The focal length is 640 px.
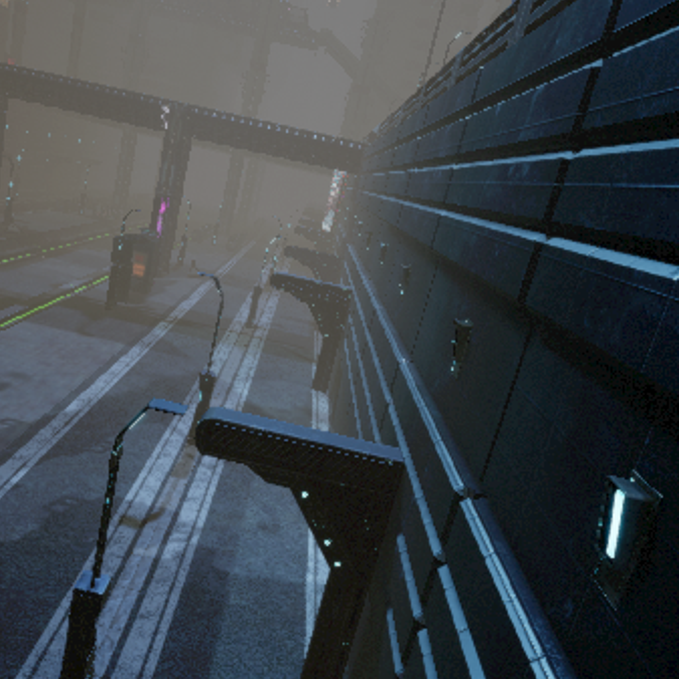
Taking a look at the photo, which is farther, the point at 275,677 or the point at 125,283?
the point at 125,283

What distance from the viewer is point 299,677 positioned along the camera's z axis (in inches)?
489

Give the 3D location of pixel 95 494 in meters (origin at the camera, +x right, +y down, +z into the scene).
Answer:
(-6.55, 4.13, 16.52)

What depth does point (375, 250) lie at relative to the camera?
82.4 ft

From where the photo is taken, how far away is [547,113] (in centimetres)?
822

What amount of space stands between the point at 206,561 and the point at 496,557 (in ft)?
33.2

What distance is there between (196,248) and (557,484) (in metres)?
61.3

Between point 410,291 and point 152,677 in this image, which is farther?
point 410,291

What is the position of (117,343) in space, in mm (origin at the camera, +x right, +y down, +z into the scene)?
(-10436, 175, 29082)

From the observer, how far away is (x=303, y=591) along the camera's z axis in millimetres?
15078

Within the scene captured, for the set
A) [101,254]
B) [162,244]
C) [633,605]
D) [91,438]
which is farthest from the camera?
[101,254]

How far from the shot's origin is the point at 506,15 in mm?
13765

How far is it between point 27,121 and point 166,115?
43031 mm

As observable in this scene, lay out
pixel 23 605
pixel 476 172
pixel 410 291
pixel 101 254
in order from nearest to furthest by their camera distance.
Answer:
1. pixel 476 172
2. pixel 23 605
3. pixel 410 291
4. pixel 101 254

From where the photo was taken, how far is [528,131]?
28.7 ft

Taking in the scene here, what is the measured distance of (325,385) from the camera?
2950 cm

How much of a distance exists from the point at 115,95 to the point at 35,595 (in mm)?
37587

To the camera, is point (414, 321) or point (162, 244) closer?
point (414, 321)

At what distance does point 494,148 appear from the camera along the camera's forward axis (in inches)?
408

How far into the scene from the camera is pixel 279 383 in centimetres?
2935

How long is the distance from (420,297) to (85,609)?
905 cm

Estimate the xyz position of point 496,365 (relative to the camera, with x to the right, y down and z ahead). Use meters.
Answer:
(1.95, 0.33, 8.52)

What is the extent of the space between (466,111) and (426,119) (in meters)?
5.09
